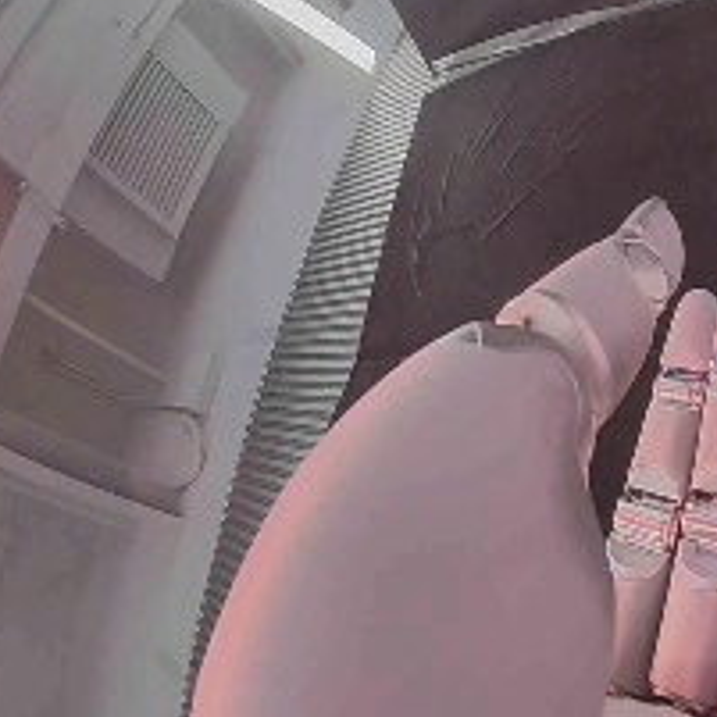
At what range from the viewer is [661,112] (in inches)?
31.45

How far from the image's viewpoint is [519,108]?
3.644 feet

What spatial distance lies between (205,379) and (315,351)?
0.540m

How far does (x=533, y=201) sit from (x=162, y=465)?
135.2 centimetres

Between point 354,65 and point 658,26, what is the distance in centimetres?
119.2

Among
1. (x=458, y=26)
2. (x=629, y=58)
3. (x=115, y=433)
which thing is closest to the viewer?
(x=629, y=58)

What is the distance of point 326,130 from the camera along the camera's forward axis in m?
1.879

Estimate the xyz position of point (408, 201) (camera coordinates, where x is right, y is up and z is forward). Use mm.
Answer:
(120, 330, 1274)

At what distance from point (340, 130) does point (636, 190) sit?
124.7 cm

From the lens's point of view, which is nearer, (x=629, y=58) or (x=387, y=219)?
(x=629, y=58)

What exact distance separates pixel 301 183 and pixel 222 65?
2.067ft

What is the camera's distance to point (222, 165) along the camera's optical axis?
2.005 metres

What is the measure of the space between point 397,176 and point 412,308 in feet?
1.385

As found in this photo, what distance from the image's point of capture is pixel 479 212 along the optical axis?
1.057 metres

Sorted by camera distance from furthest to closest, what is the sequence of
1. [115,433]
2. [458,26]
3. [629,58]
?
[115,433] > [458,26] > [629,58]

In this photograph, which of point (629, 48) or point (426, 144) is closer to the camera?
point (629, 48)

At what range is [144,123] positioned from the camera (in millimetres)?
1761

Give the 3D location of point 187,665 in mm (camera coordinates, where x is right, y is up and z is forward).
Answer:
(-525, -651, 1280)

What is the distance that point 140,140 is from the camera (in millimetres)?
1758

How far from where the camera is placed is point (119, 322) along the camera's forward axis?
1782 millimetres

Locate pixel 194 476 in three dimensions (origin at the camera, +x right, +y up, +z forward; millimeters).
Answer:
(-520, -274, 1516)

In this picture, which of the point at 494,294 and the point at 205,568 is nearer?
the point at 494,294

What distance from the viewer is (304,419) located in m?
1.237
